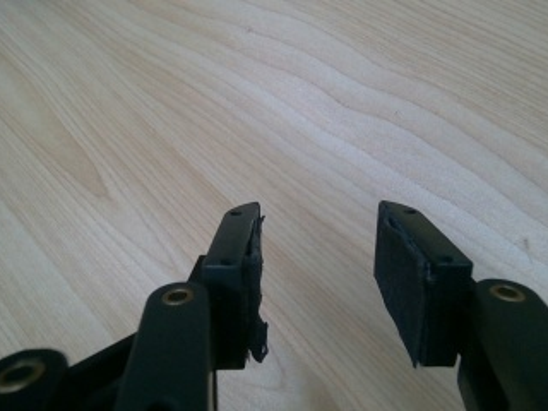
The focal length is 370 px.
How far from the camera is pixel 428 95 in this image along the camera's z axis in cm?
16.8

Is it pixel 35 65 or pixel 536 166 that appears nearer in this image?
pixel 536 166

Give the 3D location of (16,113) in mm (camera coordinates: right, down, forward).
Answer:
(-142, -50, 209)

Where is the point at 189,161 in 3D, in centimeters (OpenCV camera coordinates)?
(-4.0, -2.1, 17.9)

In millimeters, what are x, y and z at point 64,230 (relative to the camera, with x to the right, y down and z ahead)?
(-100, 12, 180)

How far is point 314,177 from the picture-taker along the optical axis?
0.17m

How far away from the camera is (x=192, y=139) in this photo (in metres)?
0.18

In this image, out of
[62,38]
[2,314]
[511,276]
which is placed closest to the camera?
[511,276]

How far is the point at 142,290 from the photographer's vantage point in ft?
0.54

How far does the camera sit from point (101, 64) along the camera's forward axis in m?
0.21

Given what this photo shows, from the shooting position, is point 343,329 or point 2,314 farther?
point 2,314

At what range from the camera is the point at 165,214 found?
173 mm

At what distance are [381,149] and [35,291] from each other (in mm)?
169

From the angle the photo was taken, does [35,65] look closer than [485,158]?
No

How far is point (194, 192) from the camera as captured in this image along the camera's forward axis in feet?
0.57

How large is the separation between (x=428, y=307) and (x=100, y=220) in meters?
0.15

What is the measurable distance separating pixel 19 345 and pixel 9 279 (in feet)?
0.10

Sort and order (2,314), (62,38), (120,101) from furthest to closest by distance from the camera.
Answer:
(62,38)
(120,101)
(2,314)

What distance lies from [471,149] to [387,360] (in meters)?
0.09

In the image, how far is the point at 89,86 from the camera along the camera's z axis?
8.08 inches

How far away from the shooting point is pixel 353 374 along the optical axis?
13.8cm

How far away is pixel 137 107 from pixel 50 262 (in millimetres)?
87
